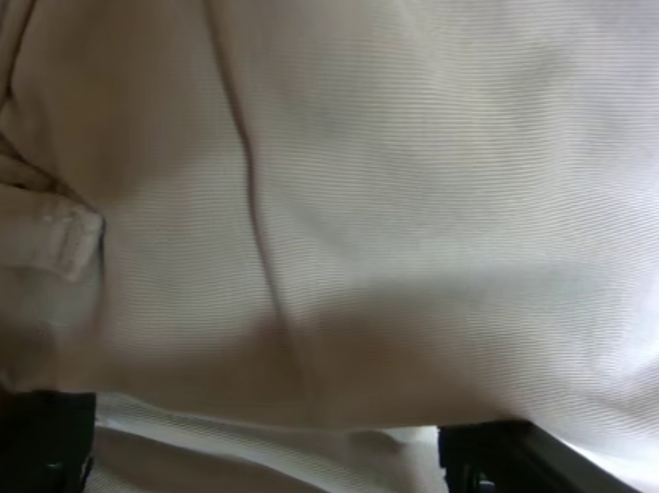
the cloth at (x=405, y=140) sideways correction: 2 cm right
